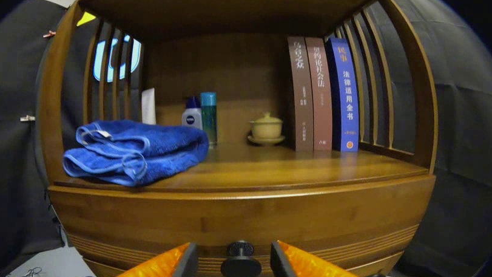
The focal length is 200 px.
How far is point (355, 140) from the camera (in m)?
0.329
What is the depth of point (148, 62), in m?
0.461
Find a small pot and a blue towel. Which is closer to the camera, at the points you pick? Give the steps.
Small pot: at (267, 126), depth ≈ 41.4 cm
Blue towel: at (131, 153), depth ≈ 21.1 cm
Compare the depths: 21.1 < 41.4
Answer: blue towel
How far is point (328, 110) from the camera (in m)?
0.337
